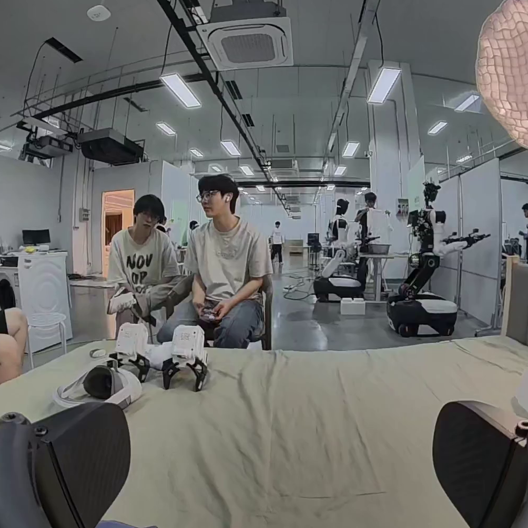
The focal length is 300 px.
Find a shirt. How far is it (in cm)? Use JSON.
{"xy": [225, 259], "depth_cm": 164.1}
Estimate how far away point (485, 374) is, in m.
0.824
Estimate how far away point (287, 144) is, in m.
7.985
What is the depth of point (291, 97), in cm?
665.3
